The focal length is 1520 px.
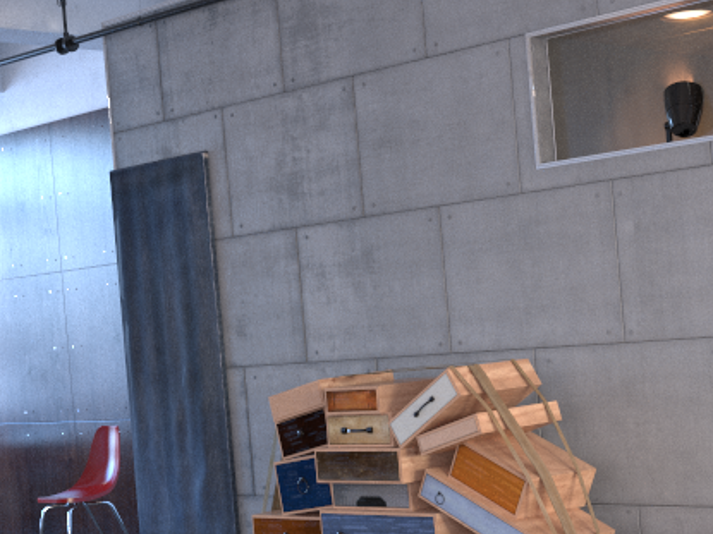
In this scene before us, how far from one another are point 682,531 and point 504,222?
1.61 m

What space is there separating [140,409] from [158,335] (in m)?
0.46

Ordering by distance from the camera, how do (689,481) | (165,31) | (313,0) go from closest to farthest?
(689,481) → (313,0) → (165,31)

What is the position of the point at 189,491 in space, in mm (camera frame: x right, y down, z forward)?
(-922, 1254, 8507)

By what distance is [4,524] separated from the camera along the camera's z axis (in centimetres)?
1186

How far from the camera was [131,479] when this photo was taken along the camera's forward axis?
1068 cm

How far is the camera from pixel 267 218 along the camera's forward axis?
26.3 ft

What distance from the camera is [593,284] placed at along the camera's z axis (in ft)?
21.4

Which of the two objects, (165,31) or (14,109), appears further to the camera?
(14,109)

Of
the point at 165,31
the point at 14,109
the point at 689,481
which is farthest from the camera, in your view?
the point at 14,109

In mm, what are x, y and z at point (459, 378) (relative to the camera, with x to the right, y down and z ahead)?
(416, 450, 6098)

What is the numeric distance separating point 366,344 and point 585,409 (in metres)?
1.36

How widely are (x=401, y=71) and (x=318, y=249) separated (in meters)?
1.04

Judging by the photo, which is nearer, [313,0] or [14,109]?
[313,0]

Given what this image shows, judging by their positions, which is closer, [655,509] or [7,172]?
[655,509]

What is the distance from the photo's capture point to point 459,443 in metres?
6.13

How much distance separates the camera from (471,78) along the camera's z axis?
22.9 feet

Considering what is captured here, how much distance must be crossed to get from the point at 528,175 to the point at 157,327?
278cm

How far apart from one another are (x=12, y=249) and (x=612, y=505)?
253 inches

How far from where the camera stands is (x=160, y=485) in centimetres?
869

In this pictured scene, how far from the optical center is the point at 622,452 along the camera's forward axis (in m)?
6.43

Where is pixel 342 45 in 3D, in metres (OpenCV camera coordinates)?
(-0.06, -1.09, 7.57)

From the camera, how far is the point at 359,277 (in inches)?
297
